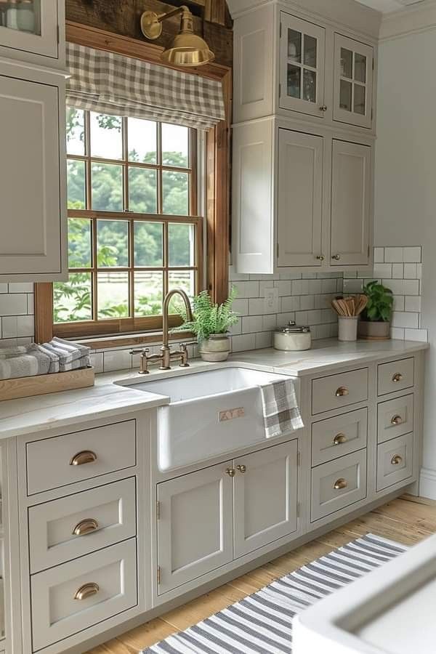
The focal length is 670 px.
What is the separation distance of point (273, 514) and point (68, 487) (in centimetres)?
121

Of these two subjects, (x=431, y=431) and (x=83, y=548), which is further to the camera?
(x=431, y=431)

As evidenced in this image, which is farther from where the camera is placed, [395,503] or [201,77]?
[395,503]

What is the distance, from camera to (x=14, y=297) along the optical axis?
2.81 metres

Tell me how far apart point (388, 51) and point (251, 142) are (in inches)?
49.4

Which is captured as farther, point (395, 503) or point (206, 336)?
point (395, 503)

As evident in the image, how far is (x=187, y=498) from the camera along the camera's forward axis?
2.75m

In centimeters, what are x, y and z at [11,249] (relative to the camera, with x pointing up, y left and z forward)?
(28, 74, 238)

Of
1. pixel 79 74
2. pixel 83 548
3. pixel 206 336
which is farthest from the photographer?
pixel 206 336

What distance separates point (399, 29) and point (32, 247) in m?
2.87

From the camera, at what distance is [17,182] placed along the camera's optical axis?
2.37 meters

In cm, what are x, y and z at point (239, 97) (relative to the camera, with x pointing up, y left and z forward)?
(126, -12, 364)

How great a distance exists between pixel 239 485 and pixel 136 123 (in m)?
1.84

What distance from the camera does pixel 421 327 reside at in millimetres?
4199

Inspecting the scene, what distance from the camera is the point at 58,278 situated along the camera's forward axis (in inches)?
100

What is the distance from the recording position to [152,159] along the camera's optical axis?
3.43 metres

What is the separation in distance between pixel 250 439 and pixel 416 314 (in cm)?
178

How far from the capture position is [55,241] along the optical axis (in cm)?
251

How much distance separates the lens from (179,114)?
3.40m

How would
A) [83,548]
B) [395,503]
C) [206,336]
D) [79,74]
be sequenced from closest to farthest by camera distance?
[83,548] < [79,74] < [206,336] < [395,503]

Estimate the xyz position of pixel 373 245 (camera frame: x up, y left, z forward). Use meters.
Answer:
(0.53, -1.01, 4.35)

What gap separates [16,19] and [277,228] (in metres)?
1.69

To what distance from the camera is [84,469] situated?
2348 mm
